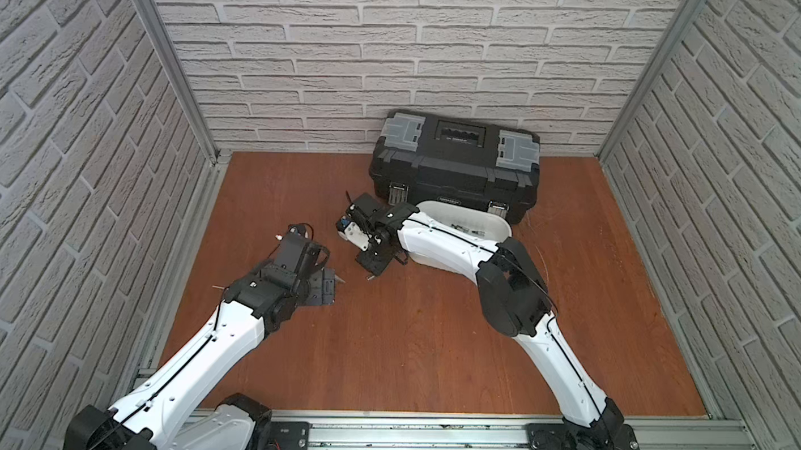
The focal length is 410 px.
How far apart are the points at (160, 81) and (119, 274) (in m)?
0.462
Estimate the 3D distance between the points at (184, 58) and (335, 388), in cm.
85.1
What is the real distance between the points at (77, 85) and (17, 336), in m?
0.416
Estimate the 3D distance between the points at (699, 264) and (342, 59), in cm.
93.5
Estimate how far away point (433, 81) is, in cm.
106.9
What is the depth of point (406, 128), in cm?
103.3
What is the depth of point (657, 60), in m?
0.987
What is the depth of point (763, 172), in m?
0.732
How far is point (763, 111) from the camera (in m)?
0.732
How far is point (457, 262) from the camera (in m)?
0.641
